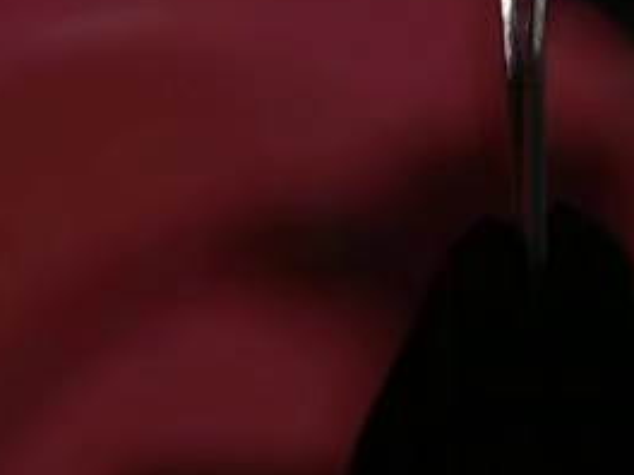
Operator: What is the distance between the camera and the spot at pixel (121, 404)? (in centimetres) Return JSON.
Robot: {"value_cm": 16.7}
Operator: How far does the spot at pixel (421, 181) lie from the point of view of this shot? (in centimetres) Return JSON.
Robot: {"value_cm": 17.5}
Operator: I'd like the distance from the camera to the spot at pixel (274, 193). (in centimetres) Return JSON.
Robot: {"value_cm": 18.0}
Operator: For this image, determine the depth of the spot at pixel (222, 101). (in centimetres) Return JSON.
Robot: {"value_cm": 18.4}
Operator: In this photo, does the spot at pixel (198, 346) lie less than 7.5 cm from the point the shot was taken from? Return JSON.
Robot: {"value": false}
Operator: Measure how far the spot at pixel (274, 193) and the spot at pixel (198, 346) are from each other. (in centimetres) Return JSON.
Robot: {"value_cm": 3.0}
